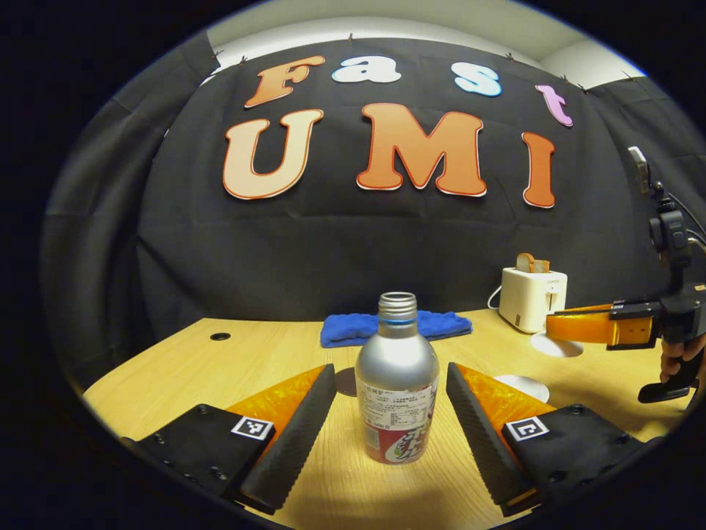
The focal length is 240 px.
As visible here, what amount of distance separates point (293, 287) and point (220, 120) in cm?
65.6

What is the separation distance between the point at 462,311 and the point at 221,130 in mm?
976

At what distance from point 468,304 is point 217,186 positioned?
823 millimetres

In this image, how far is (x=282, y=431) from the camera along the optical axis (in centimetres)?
7.2

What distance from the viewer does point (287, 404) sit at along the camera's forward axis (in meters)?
0.096

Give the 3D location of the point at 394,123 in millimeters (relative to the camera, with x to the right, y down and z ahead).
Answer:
(96, -440, 528)

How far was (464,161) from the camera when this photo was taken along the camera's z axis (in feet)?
1.809

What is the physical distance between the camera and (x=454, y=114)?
0.525m

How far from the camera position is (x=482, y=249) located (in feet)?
1.964

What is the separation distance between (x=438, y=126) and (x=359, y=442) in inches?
30.74

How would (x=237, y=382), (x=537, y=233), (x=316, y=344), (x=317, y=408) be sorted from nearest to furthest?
(x=317, y=408), (x=237, y=382), (x=316, y=344), (x=537, y=233)

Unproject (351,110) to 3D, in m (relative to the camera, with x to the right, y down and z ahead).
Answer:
(-0.025, -0.486, 0.526)

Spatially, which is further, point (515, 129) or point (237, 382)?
point (515, 129)

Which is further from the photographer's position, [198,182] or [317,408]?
[198,182]

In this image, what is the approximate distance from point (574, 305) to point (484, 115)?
0.798 meters

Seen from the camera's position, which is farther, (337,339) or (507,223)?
(507,223)

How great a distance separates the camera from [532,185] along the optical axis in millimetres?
550

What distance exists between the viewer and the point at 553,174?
54.3 centimetres

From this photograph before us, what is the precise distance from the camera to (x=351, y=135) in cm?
53.7

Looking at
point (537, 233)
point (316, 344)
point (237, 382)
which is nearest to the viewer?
point (237, 382)

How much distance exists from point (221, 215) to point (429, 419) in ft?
2.162

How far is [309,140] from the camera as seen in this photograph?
1.760 ft

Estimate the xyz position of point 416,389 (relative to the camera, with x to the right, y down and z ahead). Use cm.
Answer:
(3.6, 8.8, 12.3)
